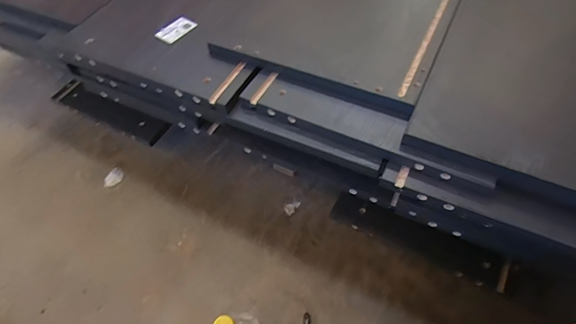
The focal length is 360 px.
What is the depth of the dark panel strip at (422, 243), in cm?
65.6
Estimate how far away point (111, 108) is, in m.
0.848
